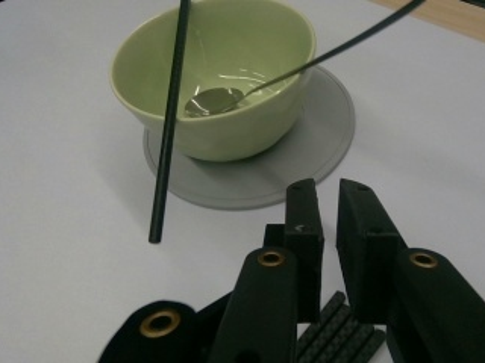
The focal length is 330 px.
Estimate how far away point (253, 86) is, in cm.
25.0
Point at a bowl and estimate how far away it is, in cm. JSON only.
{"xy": [250, 35], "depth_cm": 24.0}
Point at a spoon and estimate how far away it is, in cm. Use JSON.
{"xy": [217, 100], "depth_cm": 24.1}
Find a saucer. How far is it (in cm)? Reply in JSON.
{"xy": [243, 185], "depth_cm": 21.7}
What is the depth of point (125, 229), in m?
0.209
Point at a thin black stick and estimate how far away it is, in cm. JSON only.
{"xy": [156, 227], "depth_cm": 12.5}
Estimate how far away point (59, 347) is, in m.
0.172
